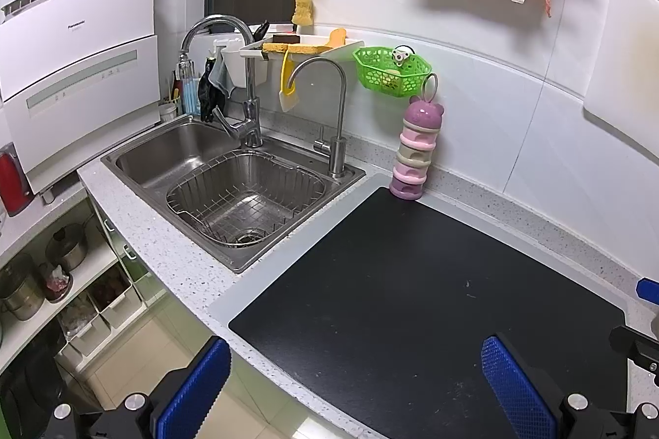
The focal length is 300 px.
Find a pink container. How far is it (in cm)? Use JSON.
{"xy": [407, 191], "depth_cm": 63.3}
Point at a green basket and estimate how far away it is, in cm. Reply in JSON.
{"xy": [379, 74], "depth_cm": 50.1}
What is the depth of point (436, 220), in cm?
60.6
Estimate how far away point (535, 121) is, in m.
0.473
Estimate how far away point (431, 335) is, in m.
0.411
